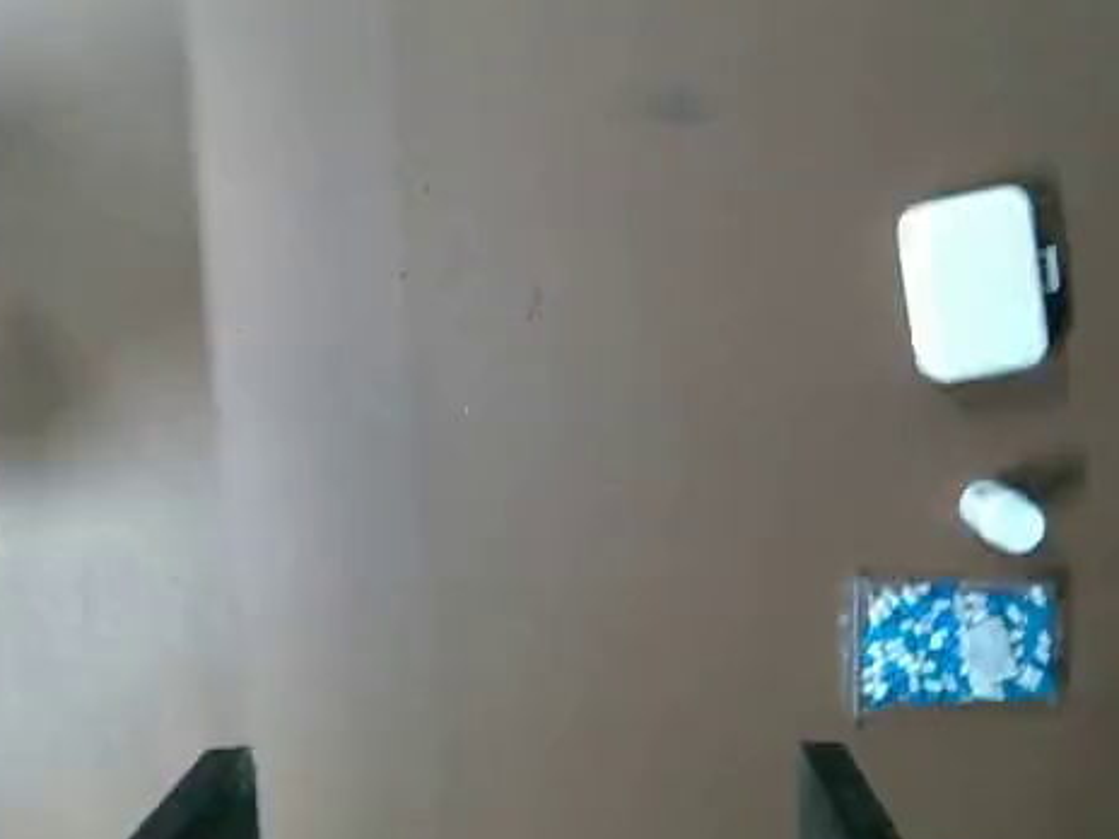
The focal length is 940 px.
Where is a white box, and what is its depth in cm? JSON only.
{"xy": [970, 285], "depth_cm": 55.4}
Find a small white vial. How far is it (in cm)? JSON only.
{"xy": [1002, 512], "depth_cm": 56.8}
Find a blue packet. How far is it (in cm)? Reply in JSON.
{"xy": [961, 642], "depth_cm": 61.5}
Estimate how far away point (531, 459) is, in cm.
61.3
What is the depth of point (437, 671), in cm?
63.9
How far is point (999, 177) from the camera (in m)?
0.574
